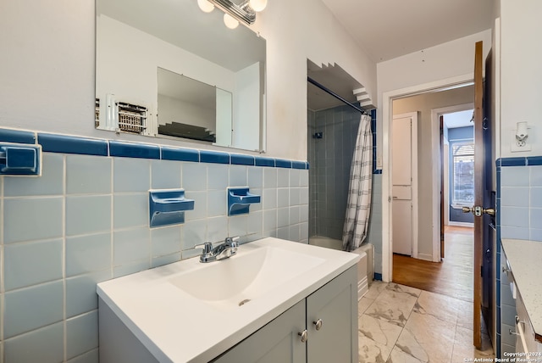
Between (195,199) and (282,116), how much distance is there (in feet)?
2.43

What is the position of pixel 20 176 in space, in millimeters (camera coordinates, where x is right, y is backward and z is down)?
(-613, -564, -11)

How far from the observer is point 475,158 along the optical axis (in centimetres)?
158

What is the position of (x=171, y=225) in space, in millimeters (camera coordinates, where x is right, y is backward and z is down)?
(-368, -850, 161)

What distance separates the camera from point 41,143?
59 centimetres

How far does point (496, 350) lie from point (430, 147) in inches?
100

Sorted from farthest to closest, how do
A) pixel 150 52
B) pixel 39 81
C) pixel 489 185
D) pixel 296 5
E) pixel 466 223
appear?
pixel 466 223, pixel 489 185, pixel 296 5, pixel 150 52, pixel 39 81

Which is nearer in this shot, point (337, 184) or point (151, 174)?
point (151, 174)

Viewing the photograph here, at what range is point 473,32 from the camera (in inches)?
80.1

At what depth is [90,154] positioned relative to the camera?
26.2 inches

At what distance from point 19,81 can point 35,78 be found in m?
0.03

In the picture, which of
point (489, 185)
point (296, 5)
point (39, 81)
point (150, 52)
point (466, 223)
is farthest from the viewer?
point (466, 223)

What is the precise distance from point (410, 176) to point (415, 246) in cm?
98

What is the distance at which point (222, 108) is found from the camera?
3.52 ft

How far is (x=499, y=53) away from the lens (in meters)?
1.36

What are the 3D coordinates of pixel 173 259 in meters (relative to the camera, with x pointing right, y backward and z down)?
(-0.37, -0.86, 0.29)

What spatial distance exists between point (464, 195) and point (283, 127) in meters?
6.74

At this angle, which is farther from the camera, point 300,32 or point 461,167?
point 461,167

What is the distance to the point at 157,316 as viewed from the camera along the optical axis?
51cm

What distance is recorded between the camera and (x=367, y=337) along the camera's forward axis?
1.61m

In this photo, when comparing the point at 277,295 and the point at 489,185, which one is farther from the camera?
the point at 489,185

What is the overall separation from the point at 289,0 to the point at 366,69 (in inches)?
49.8

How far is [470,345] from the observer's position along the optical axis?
151 cm
